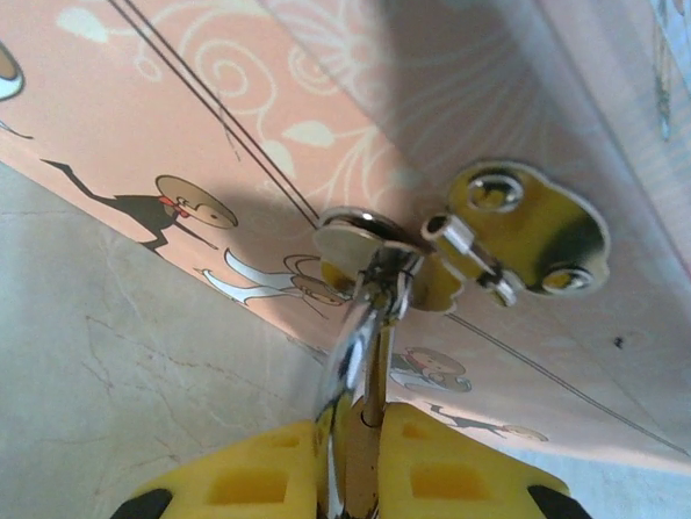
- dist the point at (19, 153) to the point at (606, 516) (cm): 28
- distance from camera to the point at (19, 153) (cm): 8
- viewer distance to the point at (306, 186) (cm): 6
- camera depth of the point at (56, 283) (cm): 8
